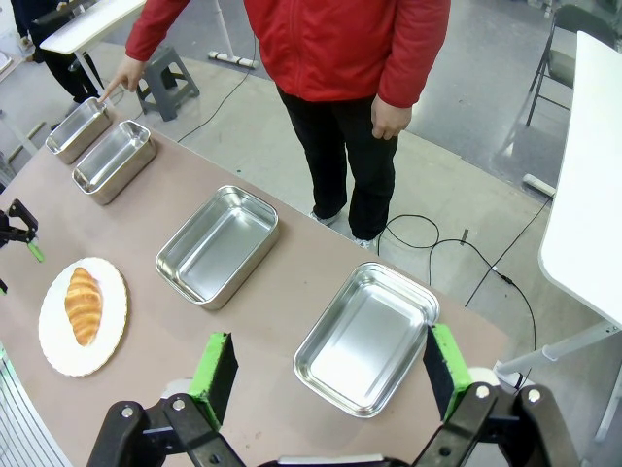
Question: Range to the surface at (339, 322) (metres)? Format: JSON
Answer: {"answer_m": 0.49}

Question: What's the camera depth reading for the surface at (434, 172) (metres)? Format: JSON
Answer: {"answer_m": 1.69}

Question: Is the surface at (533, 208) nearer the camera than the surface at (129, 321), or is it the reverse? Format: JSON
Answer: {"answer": "surface at (129, 321)"}

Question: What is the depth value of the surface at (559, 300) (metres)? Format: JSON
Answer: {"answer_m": 1.30}

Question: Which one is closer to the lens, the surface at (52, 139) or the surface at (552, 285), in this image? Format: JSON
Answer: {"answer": "surface at (52, 139)"}

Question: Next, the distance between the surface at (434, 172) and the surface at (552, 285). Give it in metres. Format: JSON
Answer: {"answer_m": 0.81}

